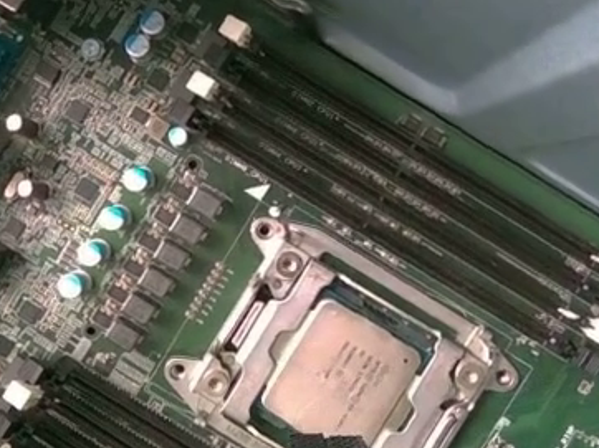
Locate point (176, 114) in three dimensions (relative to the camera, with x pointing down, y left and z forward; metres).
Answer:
(-0.034, 0.038, 0.201)

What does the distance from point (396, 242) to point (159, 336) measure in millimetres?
85

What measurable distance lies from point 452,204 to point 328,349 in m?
0.062

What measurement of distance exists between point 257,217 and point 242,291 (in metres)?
0.025

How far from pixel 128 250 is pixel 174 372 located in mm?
44

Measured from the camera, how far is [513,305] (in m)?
0.221

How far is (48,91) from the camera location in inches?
8.52

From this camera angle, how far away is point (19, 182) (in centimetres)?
20.7

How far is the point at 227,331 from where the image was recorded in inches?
8.55

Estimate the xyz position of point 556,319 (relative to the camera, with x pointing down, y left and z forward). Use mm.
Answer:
(31, -84, 217)

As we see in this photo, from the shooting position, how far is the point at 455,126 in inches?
8.70

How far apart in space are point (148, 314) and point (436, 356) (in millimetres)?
94

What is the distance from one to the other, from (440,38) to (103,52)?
116 millimetres

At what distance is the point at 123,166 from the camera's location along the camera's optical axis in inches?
8.59

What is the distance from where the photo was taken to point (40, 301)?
220mm

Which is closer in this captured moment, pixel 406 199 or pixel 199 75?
pixel 199 75

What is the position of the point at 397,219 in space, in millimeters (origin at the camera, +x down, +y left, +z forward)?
(-2, -33, 219)

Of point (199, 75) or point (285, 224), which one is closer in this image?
point (199, 75)

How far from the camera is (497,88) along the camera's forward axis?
17.0cm

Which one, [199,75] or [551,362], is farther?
[551,362]

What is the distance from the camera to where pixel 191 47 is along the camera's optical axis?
0.711 feet
